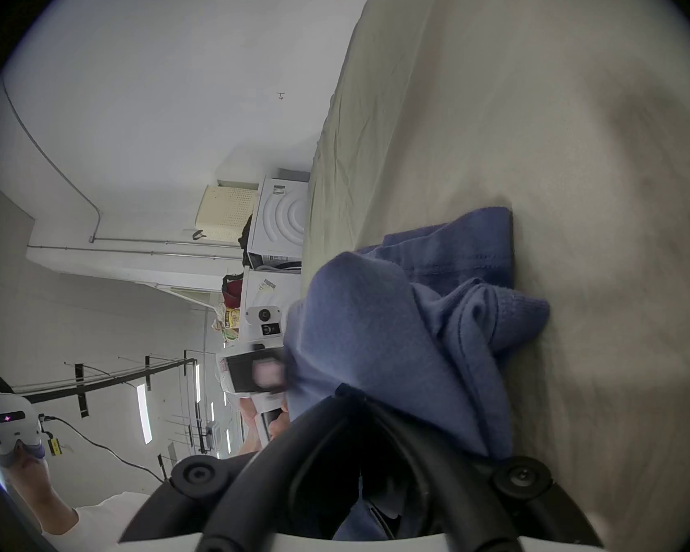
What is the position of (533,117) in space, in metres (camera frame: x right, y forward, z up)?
(0.060, 0.047, 0.053)

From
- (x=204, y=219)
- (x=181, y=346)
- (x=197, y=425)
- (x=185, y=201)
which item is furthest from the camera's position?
(x=181, y=346)

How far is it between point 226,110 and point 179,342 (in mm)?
6273

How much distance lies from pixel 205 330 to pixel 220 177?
632.0 cm

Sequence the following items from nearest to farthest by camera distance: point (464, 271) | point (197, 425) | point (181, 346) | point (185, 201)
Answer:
point (464, 271) → point (185, 201) → point (197, 425) → point (181, 346)

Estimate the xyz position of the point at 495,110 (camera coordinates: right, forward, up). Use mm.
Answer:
(57, 63, 65)

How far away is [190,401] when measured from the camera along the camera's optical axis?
4575mm

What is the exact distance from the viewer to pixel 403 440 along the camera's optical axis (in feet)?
0.195

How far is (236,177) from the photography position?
1.644m

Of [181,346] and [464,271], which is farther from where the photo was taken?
[181,346]

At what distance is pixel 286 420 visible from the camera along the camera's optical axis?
0.802ft

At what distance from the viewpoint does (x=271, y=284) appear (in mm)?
1312

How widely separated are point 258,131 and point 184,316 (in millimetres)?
6579

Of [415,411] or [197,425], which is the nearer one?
[415,411]

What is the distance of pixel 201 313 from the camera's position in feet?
21.375

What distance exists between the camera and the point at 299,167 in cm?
155.8

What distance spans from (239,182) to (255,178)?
0.159m

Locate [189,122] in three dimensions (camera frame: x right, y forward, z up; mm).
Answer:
(-973, 1030, 937)

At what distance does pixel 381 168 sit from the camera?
18.0 cm

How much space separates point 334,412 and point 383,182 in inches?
6.39

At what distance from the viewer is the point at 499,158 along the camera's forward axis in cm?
6.6

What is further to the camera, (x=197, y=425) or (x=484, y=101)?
(x=197, y=425)

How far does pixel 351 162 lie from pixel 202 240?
7.667ft
